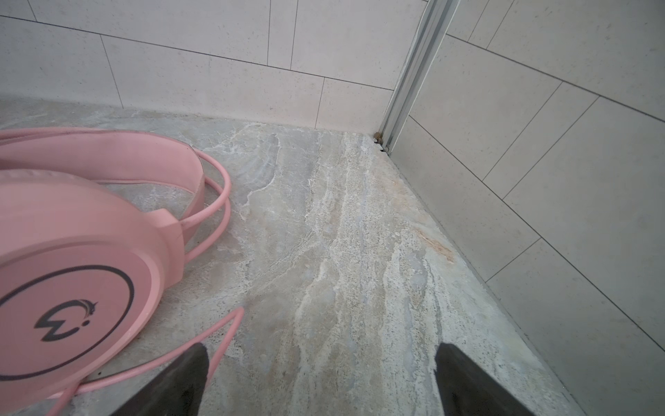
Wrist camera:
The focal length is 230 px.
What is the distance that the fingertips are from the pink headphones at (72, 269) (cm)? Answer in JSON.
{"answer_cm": 11.0}
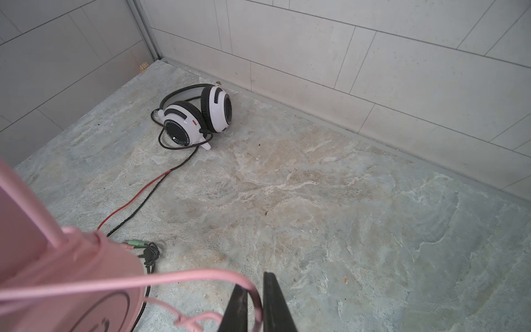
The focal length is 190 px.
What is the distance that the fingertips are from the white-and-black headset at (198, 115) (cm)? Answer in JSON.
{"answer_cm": 38.0}
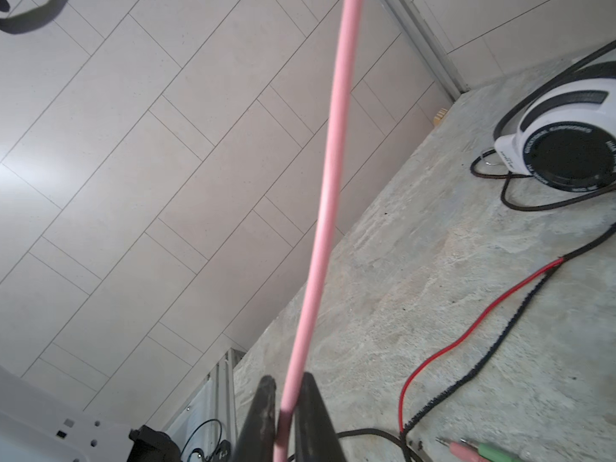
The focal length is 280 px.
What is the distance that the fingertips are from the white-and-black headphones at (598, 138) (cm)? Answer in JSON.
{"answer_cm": 28.9}
